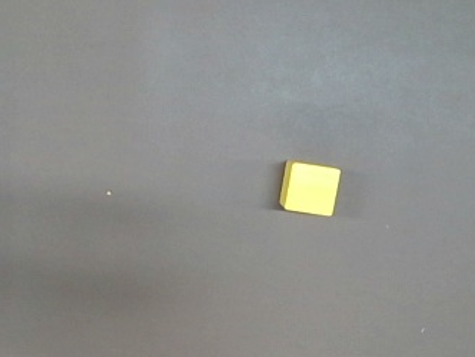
The yellow cube is at a depth of 587 mm.
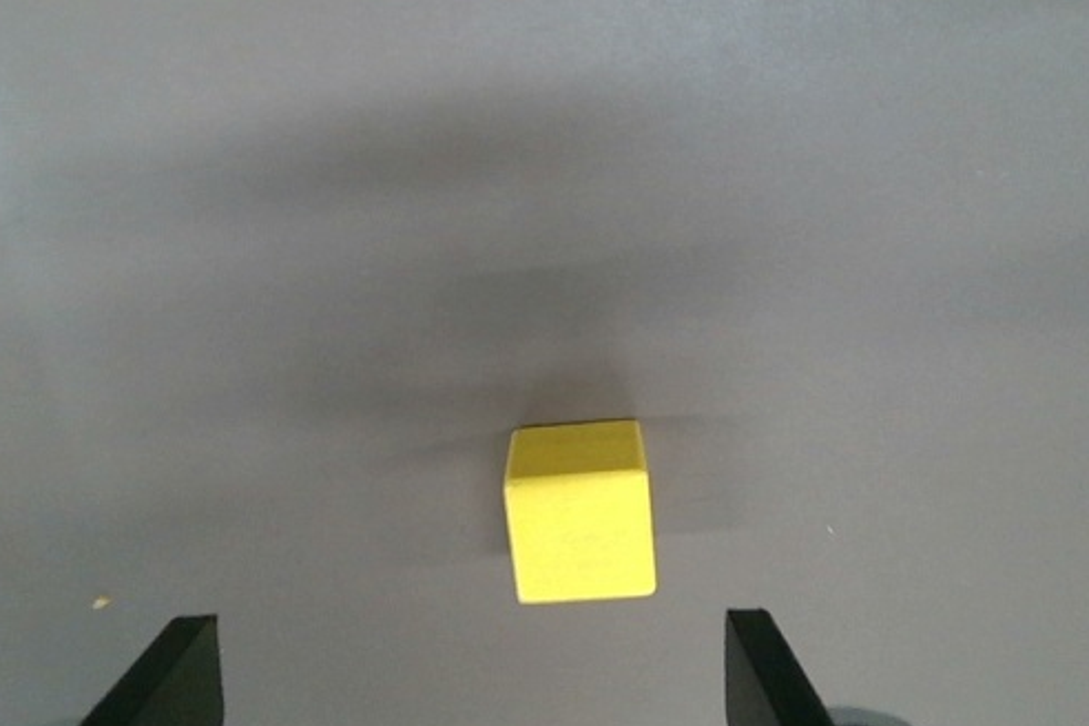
The yellow cube is at a depth of 298 mm.
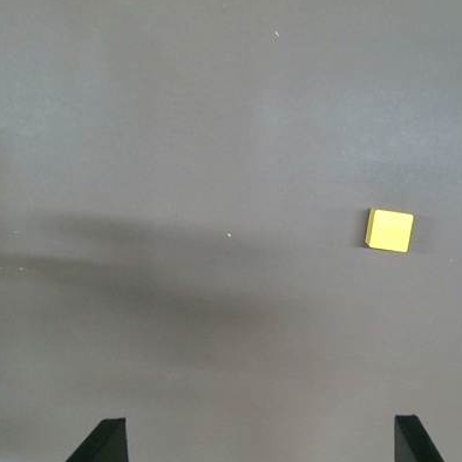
The yellow cube is at a depth of 585 mm.
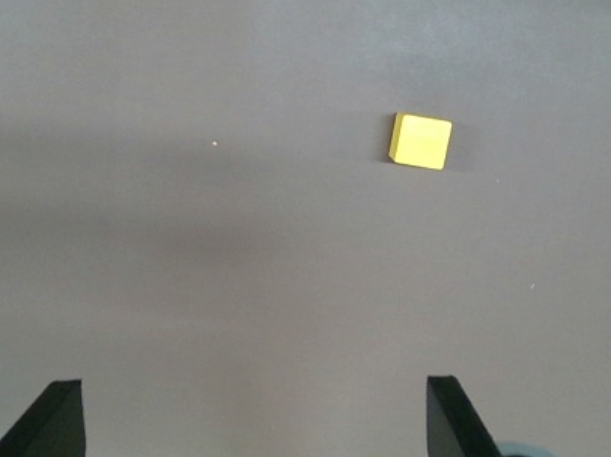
The yellow cube is at a depth of 588 mm.
